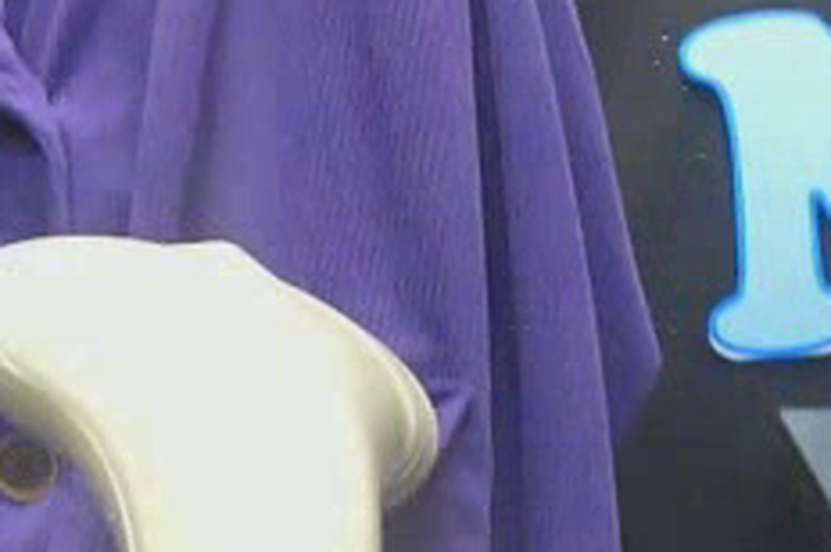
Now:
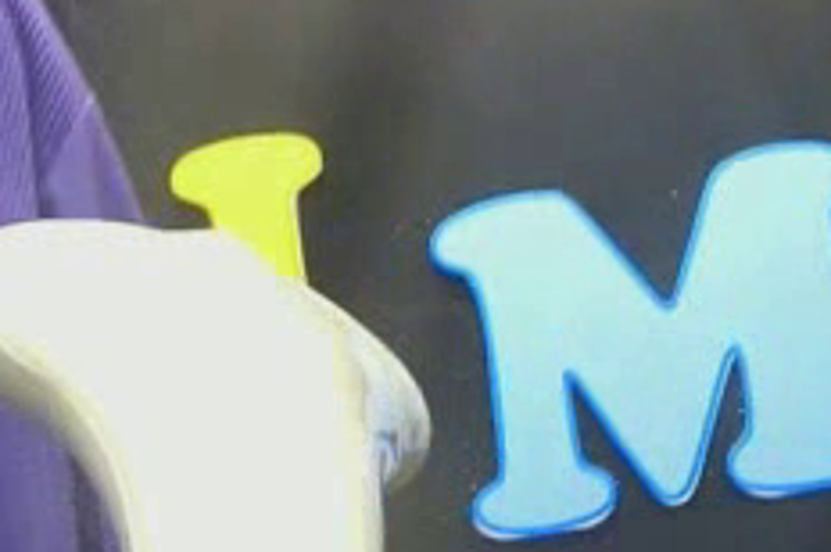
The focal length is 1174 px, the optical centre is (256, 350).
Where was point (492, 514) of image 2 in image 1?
[728, 332]
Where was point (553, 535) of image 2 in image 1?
[791, 358]
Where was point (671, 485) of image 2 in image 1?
out of view
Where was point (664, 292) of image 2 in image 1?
out of view
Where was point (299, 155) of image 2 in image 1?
out of view
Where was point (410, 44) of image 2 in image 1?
out of view
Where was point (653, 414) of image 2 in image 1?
out of view
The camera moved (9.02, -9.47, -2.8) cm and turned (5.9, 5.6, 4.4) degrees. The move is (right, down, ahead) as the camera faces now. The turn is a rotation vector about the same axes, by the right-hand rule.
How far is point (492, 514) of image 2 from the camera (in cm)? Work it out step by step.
In image 1: (728, 332)
Lens distortion: too large to triangulate
Depth ≈ 89.0 cm
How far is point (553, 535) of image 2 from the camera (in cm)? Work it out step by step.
In image 1: (791, 358)
Lens distortion: too large to triangulate
Depth ≈ 87.3 cm
